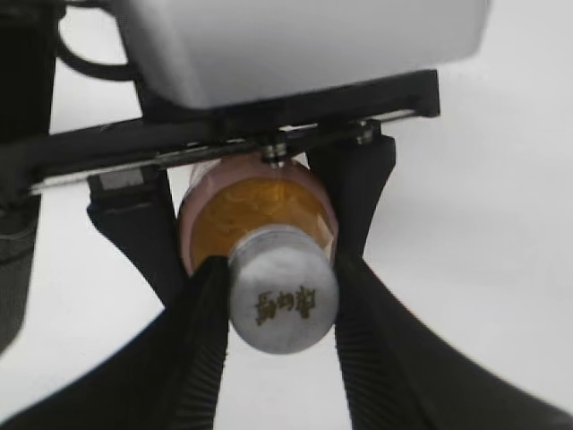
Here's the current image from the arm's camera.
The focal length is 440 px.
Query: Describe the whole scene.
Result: Dark gripper parts reach in from the top and bottom of the view, with a pale grey housing at the top. Between them is a rounded whitish object with gold markings, and behind it is an orange area with a pinkish edge. The background is plain and pale, and the picture is rather blurry.
Query: If you stretched a string from point (411, 262) straight to the white cap at (282, 300), how long would it be? Use m.
Result: 0.273 m
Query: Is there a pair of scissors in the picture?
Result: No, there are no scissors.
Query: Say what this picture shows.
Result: A black gripper is around a rounded pale object with gold markings, with an orange area behind it, against a plain light background.
Query: Find the distance between point (411, 262) and the camera. Use m.
Result: 0.359 m
